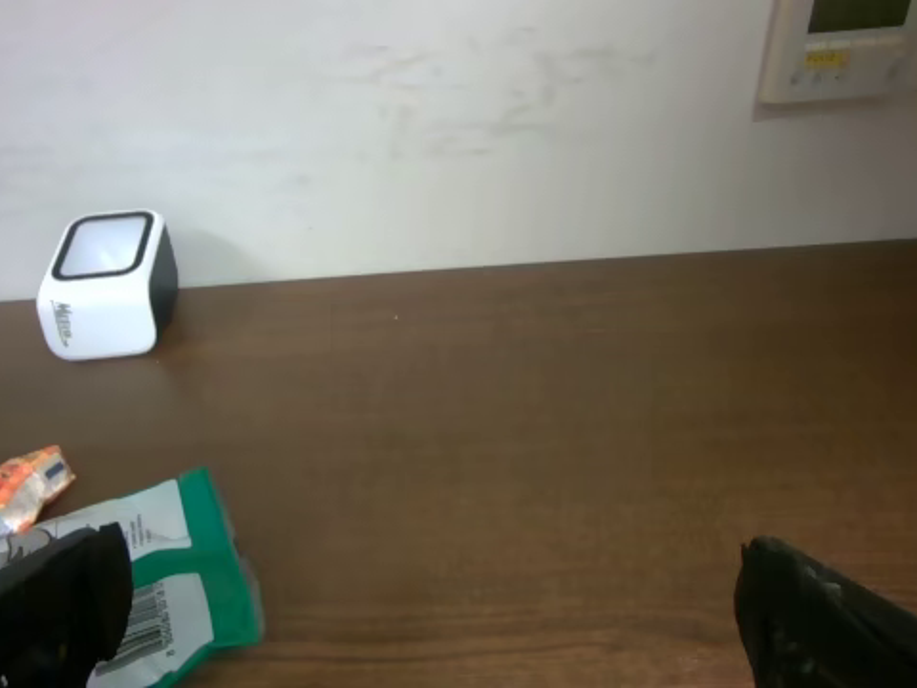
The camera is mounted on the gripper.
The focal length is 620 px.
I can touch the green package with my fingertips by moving 0.119 m left, 0.149 m down and 0.145 m forward.
